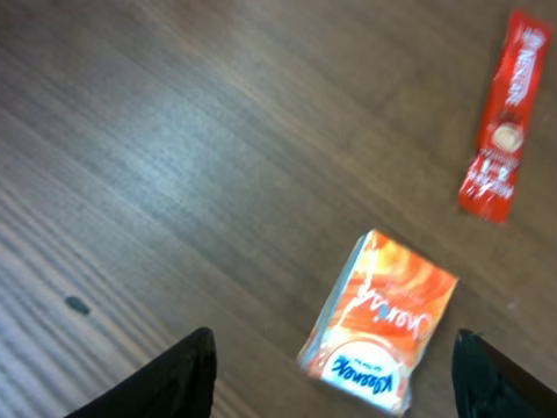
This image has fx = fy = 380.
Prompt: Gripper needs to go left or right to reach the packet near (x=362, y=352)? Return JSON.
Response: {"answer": "right"}

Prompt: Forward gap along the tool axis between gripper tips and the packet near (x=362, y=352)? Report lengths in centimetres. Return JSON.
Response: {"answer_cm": 6}

